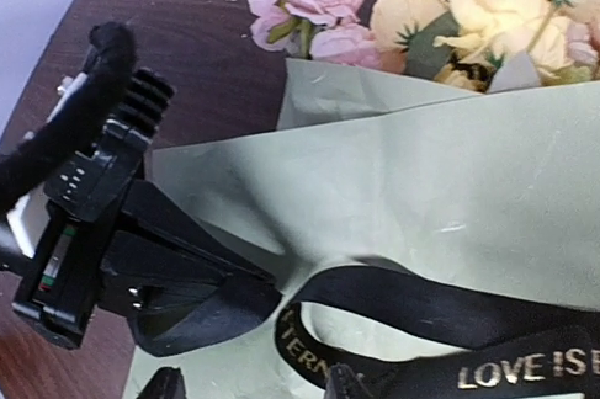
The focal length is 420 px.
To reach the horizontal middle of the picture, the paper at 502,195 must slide left.
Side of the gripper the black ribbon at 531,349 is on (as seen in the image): right
